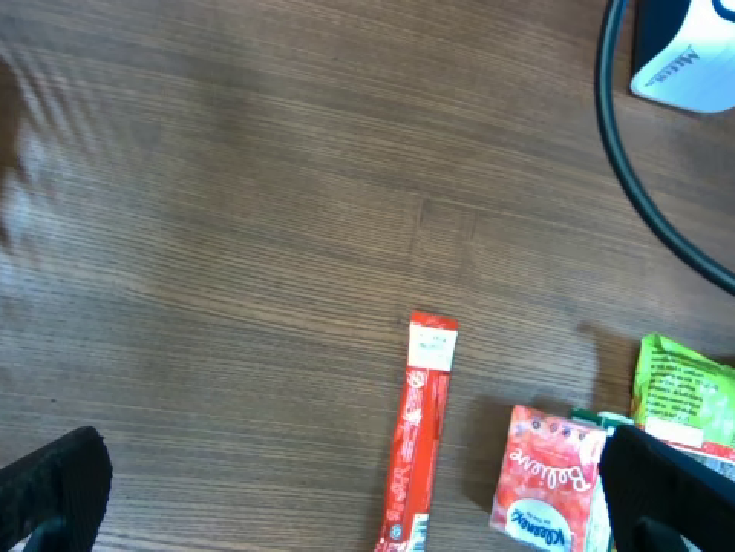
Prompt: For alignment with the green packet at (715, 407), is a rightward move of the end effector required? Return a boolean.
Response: True

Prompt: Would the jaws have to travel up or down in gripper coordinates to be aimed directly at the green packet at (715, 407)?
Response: It's down in the gripper's frame.

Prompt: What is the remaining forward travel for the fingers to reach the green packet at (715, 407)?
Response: Still 0.179 meters.

